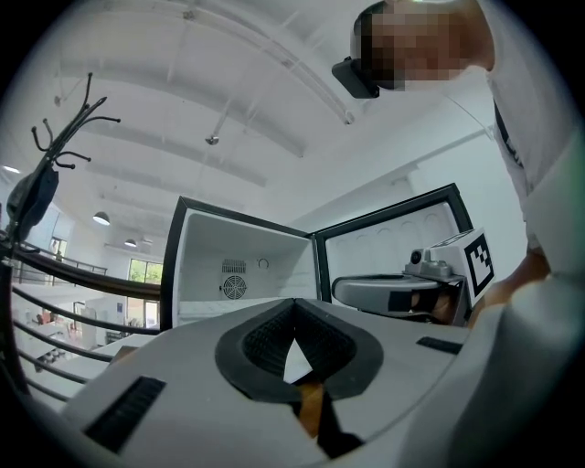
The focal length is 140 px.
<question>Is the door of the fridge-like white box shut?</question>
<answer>No, its door is standing open.</answer>
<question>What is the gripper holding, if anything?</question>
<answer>Nothing, as far as can be seen</answer>
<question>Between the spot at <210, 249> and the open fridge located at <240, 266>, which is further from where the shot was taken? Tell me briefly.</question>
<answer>Farther: the open fridge located at <240, 266></answer>
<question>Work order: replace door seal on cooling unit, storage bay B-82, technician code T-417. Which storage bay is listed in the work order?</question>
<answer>B-82</answer>
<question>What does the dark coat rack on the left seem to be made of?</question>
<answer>Metal</answer>
